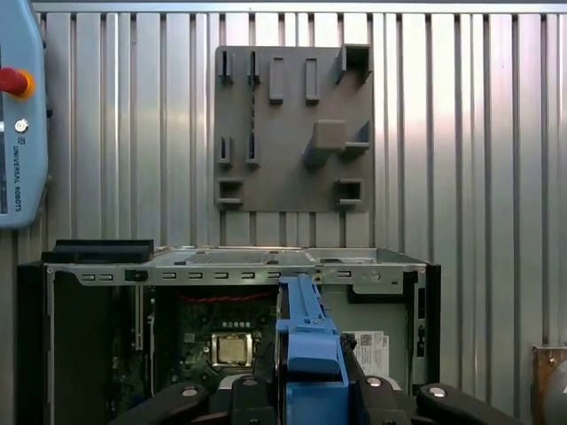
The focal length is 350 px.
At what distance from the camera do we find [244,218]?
18.21 inches

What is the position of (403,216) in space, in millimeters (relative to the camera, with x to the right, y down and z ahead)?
(161, 0, 469)

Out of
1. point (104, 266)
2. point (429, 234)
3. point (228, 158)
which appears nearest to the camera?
point (104, 266)

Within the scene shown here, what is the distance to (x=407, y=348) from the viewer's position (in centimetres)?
31.0

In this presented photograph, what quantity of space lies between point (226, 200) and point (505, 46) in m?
0.429

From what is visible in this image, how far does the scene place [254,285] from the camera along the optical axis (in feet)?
1.011

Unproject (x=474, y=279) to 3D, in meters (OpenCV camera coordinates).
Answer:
(0.258, 0.085, 0.471)

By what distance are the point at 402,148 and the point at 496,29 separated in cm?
20.8

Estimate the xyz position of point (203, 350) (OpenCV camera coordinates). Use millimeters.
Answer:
(-103, 171, 446)

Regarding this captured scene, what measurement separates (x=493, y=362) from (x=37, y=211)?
62.6cm

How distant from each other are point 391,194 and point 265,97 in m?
0.209

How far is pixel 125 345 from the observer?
0.444 meters

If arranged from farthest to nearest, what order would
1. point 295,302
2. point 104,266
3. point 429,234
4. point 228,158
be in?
point 429,234 → point 228,158 → point 104,266 → point 295,302

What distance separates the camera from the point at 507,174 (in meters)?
0.471

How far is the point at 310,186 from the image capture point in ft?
1.509

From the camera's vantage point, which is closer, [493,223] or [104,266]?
[104,266]

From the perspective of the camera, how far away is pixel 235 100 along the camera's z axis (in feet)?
1.498

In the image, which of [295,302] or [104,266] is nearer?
[295,302]

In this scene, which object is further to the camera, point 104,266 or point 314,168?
point 314,168

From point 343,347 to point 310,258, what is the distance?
196 mm

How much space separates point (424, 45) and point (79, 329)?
21.30 inches

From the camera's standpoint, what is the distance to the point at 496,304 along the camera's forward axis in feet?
1.545

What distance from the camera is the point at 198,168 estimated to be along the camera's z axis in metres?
0.463
